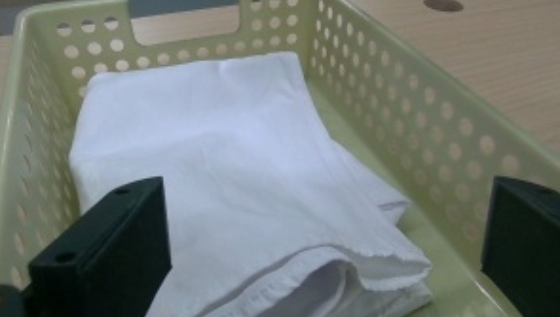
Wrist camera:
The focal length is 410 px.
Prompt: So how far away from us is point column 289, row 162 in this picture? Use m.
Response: It's about 0.250 m away.

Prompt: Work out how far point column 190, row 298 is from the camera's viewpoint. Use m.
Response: 0.122 m or so.

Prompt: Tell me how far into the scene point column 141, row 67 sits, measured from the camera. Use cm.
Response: Depth: 31.1 cm.

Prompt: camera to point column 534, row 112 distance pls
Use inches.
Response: 13.2 in or so.

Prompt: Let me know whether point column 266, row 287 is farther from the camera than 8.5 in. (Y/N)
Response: N

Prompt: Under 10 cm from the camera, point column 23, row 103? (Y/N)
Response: N

